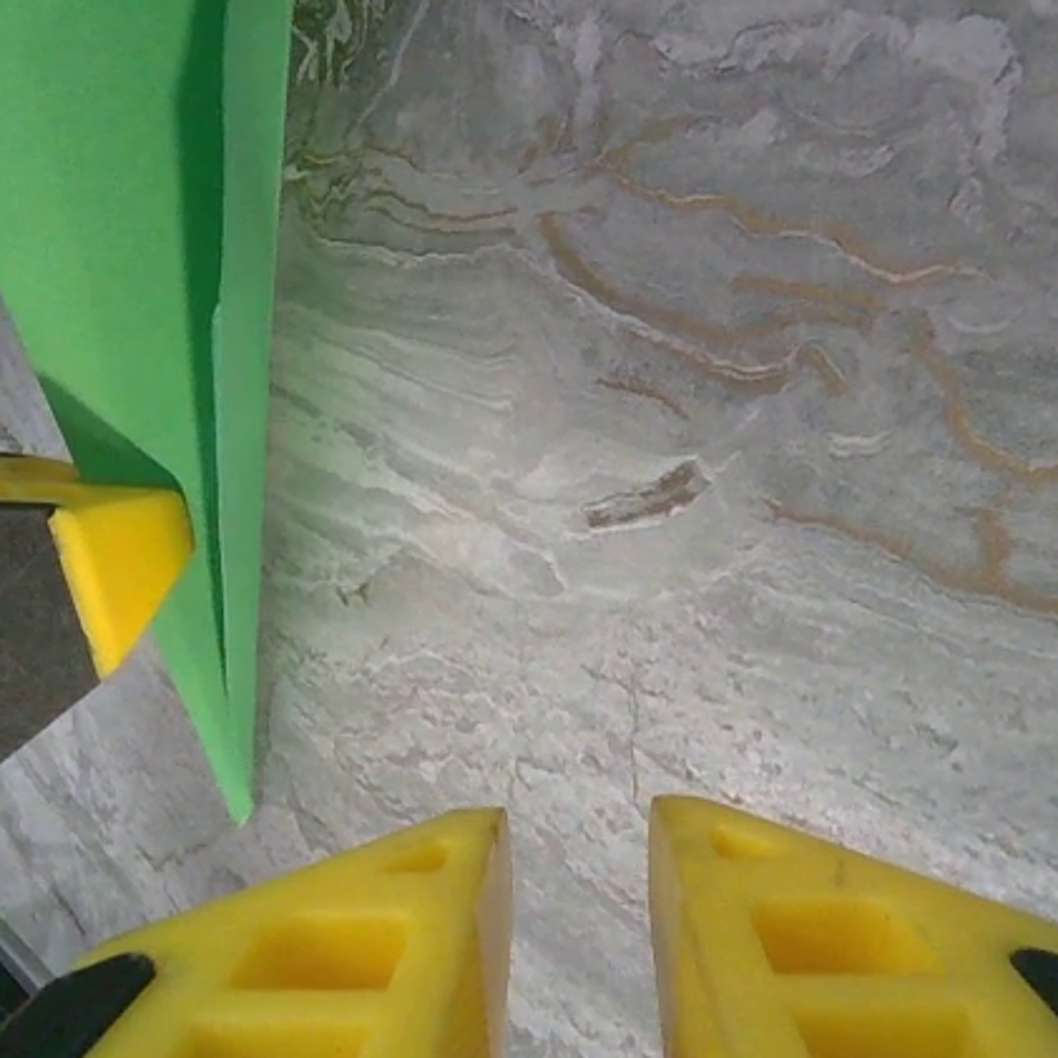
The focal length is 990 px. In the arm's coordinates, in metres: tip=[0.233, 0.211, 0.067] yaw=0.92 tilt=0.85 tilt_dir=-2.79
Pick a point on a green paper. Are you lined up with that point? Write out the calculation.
Green paper: at (141, 257)
Where the gripper would land, going straight down: (852, 730)
Error right in the image ~ -0.125 m
Error up in the image ~ 0.076 m
Image right, in the arm's axes = (cos(yaw), sin(yaw)) = (cos(0.92), sin(0.92)) = (0.606, 0.796)
Image up, in the arm's axes = (-sin(yaw), cos(yaw)) = (-0.796, 0.606)
Move = error right * image right + error up * image up = -0.125 * (0.606, 0.796) + 0.076 * (-0.796, 0.606) = (-0.136, -0.053) m
New position = tip + move = (0.233, 0.211) + (-0.136, -0.053) = (0.097, 0.158) m
Length of the move = sqrt((-0.136)**2 + (-0.053)**2) = 0.146 m
Lined up (within 0.02 m)? 0.146 >= 0.02, so no
